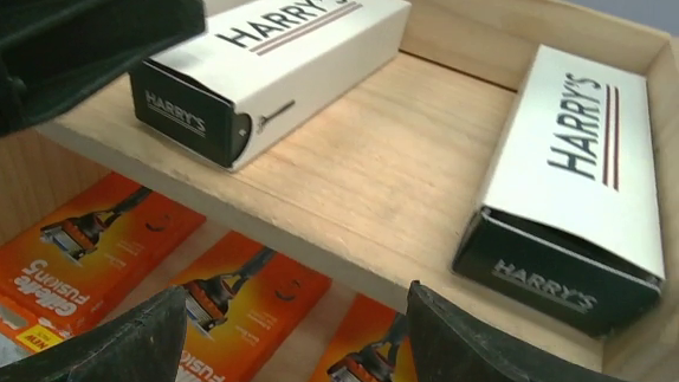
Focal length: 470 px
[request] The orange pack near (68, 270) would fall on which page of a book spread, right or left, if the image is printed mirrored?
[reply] right
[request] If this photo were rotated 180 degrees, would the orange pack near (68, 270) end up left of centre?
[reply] no
